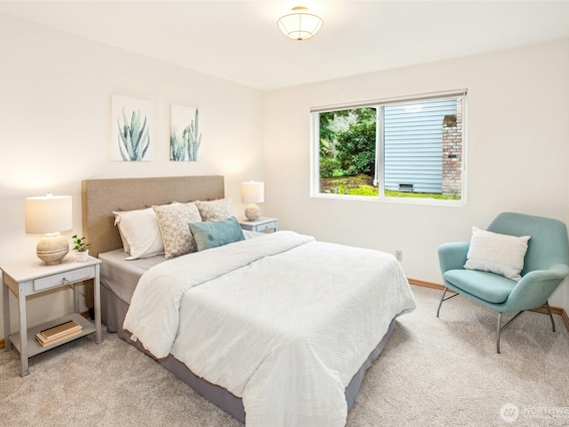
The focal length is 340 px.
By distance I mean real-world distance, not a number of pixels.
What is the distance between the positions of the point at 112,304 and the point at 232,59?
2592mm

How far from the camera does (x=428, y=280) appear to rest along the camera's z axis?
13.0ft

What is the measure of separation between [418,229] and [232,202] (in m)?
2.32

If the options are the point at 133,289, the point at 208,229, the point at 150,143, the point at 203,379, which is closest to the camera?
the point at 203,379

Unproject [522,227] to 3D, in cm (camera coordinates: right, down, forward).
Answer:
(211, 12, 314)

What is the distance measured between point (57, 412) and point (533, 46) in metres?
4.62

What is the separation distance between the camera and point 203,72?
13.0 feet

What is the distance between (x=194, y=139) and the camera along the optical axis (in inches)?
156

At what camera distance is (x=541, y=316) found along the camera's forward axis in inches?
126

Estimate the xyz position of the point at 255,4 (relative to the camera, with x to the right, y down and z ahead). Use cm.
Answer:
(-20, -144, 236)

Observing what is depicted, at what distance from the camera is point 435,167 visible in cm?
396

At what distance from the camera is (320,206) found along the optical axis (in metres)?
4.67

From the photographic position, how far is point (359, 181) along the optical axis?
176 inches

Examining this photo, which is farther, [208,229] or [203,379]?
[208,229]

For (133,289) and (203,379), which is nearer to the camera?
(203,379)

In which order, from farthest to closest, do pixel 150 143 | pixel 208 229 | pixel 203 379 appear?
pixel 150 143, pixel 208 229, pixel 203 379

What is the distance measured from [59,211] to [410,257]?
3520 mm

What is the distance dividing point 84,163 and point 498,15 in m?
3.53

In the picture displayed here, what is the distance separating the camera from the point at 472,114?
3.55 metres

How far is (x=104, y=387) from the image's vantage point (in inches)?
83.6

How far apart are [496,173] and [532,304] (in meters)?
1.43

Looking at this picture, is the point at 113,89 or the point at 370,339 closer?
the point at 370,339

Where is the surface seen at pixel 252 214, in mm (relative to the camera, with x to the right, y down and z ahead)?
(-404, 6, 4335)
